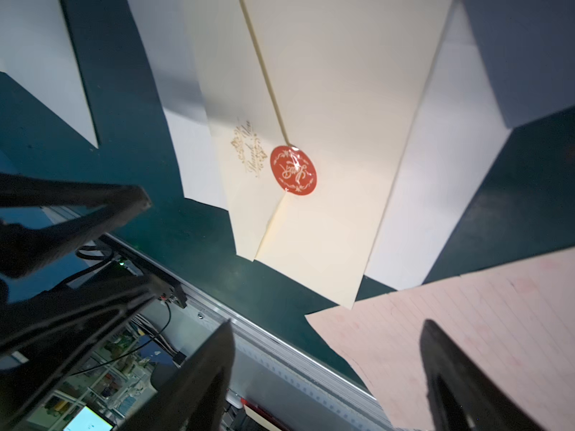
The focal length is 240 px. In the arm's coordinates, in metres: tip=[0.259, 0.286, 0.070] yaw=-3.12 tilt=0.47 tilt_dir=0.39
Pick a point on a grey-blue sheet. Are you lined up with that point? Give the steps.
Grey-blue sheet: pixel (562, 51)
Where the gripper would land: (369, 234)
Gap right in the picture ~ 0.048 m
Gap up in the picture ~ 0.089 m
Picture right, in the arm's axes = (cos(yaw), sin(yaw)) = (cos(-3.12), sin(-3.12)) = (-1.000, -0.022)
Picture up, in the arm's axes = (-sin(yaw), cos(yaw)) = (0.022, -1.000)
Move = gap right * picture right + gap up * picture up = 0.048 * (-1.000, -0.022) + 0.089 * (0.022, -1.000) = (-0.046, -0.090) m
Goal = tip + move = (0.259, 0.286) + (-0.046, -0.090) = (0.213, 0.196) m
Length of the move = sqrt((-0.046)**2 + (-0.090)**2) = 0.101 m
Lined up (within 0.02 m)? 0.101 >= 0.02, so no
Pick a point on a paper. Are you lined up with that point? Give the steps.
Paper: pixel (459, 133)
Where the gripper would land: (369, 234)
Gap right in the picture ~ 0.028 m
Gap up in the picture ~ 0.061 m
Picture right, in the arm's axes = (cos(yaw), sin(yaw)) = (cos(-3.12), sin(-3.12)) = (-1.000, -0.022)
Picture up, in the arm's axes = (-sin(yaw), cos(yaw)) = (0.022, -1.000)
Move = gap right * picture right + gap up * picture up = 0.028 * (-1.000, -0.022) + 0.061 * (0.022, -1.000) = (-0.027, -0.062) m
Goal = tip + move = (0.259, 0.286) + (-0.027, -0.062) = (0.232, 0.224) m
Length of the move = sqrt((-0.027)**2 + (-0.062)**2) = 0.068 m
Lined up (within 0.02 m)? 0.068 >= 0.02, so no
